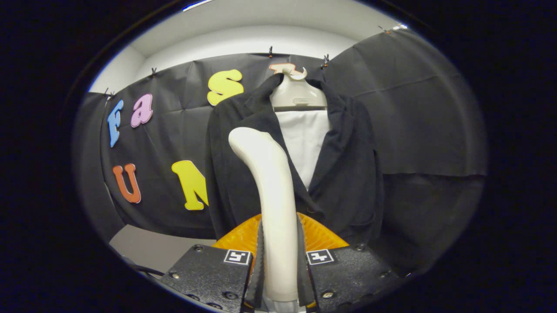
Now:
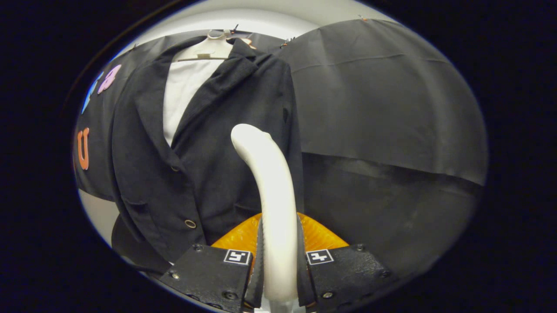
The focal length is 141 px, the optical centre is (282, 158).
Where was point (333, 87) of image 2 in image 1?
[390, 115]
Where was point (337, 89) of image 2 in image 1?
[394, 117]
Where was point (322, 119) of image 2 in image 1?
[387, 144]
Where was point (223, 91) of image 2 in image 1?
[344, 146]
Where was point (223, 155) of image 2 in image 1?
[350, 194]
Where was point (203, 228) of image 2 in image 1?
hidden
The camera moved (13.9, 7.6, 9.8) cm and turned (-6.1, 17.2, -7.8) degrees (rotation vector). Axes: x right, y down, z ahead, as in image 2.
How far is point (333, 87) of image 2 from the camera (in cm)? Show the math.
Same point in image 1: (390, 115)
Lens distortion: too large to triangulate
Estimated depth ~ 36.6 cm
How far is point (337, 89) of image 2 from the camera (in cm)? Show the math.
Same point in image 1: (394, 117)
Lens distortion: too large to triangulate
Estimated depth ~ 35.7 cm
